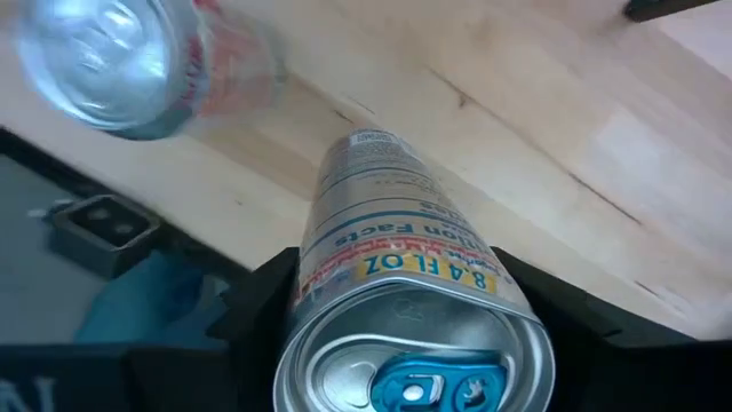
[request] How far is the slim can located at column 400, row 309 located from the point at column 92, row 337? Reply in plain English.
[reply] Straight-line distance, the slim can located at column 400, row 309 to the point at column 92, row 337: 33.5 cm.
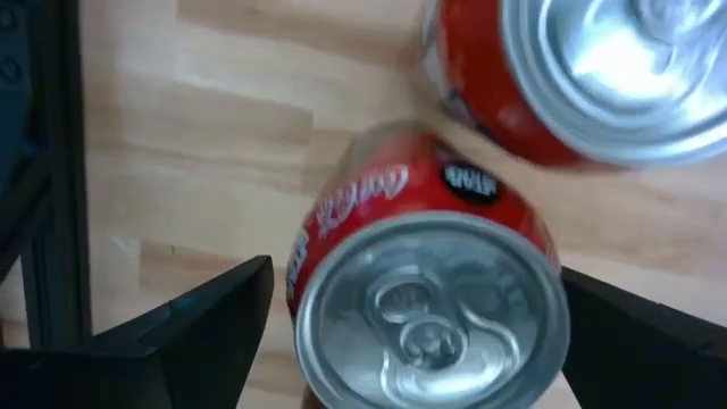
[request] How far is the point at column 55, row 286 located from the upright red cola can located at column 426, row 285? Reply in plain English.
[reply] Straight-line distance, the point at column 55, row 286 to the upright red cola can located at column 426, row 285: 21.8 cm.
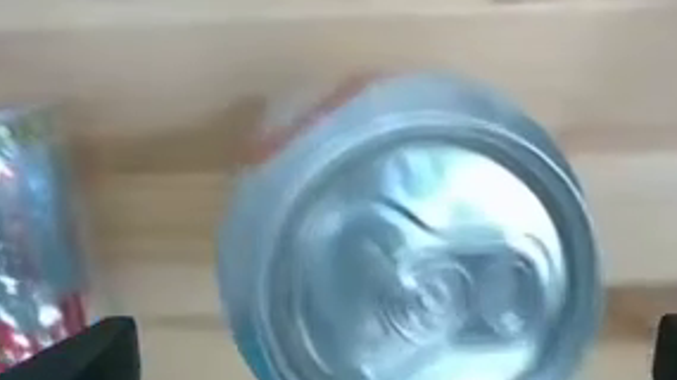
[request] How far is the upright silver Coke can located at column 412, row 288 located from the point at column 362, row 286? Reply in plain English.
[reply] Straight-line distance, the upright silver Coke can located at column 412, row 288 to the point at column 362, row 286: 0.9 cm.
